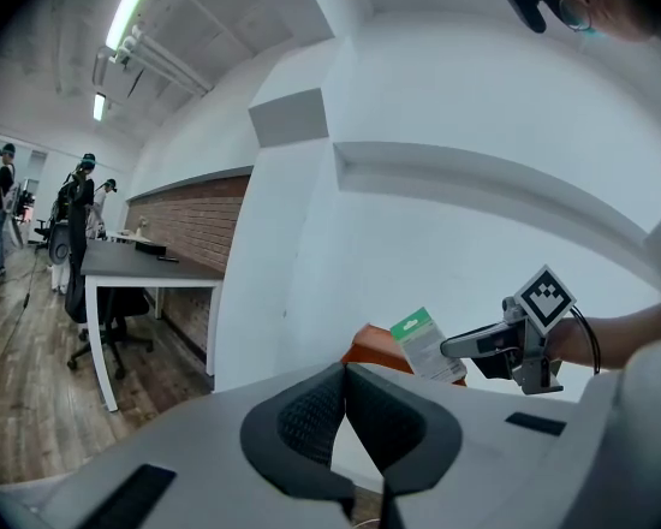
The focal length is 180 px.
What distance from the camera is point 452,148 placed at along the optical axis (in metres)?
0.55

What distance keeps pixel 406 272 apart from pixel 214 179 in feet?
5.60

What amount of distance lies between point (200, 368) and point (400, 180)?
1.96 metres

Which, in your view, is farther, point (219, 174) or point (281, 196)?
point (219, 174)

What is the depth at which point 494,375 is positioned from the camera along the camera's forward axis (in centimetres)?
19.2

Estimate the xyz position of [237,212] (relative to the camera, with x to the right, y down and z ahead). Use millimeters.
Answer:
(-678, -385, 1240)

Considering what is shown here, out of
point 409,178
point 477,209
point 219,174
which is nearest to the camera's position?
point 477,209

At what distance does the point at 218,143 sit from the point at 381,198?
4.782 feet

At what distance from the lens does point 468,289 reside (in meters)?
0.61

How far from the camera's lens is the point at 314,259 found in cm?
79.8

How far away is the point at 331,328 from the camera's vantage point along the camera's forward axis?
82.2 cm

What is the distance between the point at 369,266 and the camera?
2.578ft

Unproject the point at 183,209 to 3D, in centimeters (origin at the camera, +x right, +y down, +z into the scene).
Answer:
(-160.4, -61.4, 167.1)

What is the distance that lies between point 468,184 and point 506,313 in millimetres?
707

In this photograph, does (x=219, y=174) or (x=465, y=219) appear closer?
(x=465, y=219)

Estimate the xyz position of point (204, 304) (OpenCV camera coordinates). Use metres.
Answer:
(-1.045, 0.319, 1.332)

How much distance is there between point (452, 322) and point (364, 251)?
48.3 cm

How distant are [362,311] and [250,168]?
109.6 cm

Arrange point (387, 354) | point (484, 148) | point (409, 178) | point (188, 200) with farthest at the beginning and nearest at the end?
point (188, 200) → point (409, 178) → point (484, 148) → point (387, 354)

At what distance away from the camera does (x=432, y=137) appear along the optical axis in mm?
577

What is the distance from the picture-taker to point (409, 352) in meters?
0.25

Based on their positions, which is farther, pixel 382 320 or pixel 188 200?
pixel 188 200

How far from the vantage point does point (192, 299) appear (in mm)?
1423
